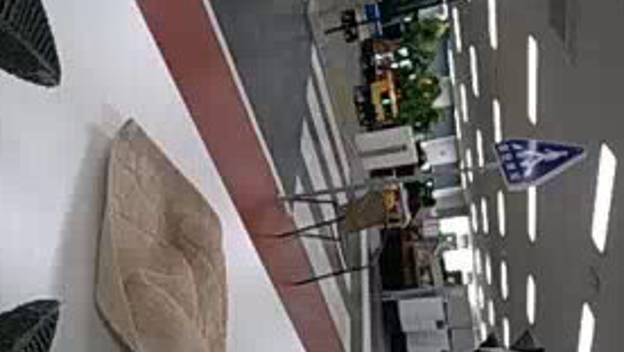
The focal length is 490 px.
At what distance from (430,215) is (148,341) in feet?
32.369

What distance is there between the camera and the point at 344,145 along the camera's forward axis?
7.431 metres

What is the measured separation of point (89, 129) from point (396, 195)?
894.3cm

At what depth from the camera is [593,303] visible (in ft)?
18.781

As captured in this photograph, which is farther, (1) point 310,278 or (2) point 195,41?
(1) point 310,278

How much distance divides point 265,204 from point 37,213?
3095 mm

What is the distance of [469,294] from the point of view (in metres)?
9.582

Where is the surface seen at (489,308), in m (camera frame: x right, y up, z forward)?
(3.246, -2.464, 9.486)

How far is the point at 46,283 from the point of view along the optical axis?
280 millimetres

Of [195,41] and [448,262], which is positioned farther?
[448,262]

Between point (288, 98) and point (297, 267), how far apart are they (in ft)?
5.413

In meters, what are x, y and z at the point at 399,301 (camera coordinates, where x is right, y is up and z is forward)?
(1.478, -2.187, 8.705)

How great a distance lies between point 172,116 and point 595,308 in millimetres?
6290

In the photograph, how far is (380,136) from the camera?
7884 mm

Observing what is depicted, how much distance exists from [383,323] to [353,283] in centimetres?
229.1

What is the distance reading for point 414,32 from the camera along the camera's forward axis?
1065.4cm

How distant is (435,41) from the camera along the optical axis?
34.856 ft

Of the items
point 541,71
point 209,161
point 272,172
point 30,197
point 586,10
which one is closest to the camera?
point 30,197

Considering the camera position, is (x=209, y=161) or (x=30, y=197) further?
(x=209, y=161)

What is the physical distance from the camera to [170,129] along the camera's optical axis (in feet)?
1.540

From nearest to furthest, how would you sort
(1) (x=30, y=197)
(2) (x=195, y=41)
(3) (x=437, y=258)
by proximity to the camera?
1. (1) (x=30, y=197)
2. (2) (x=195, y=41)
3. (3) (x=437, y=258)

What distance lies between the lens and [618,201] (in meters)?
4.738

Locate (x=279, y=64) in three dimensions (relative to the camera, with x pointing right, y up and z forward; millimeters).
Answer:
(-313, 1022, 4515)
